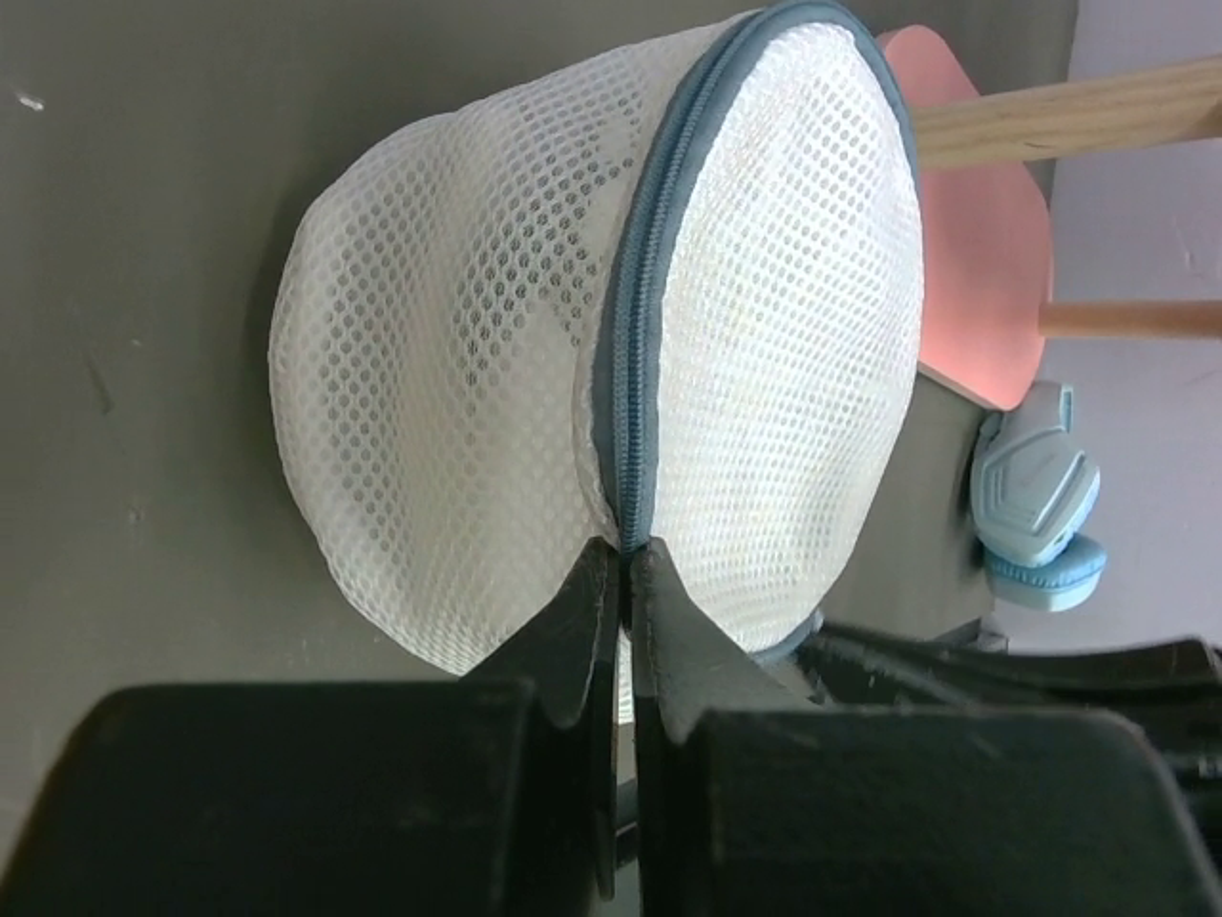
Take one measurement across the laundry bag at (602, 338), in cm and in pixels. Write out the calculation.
Real span ≈ 18.1 cm
Opposite edges: (271, 364), (919, 315)
Span in the image = √((919 − 271)² + (364 − 315)²) = 650 px
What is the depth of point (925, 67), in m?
0.410
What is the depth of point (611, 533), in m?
0.131
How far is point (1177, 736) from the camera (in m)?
0.199
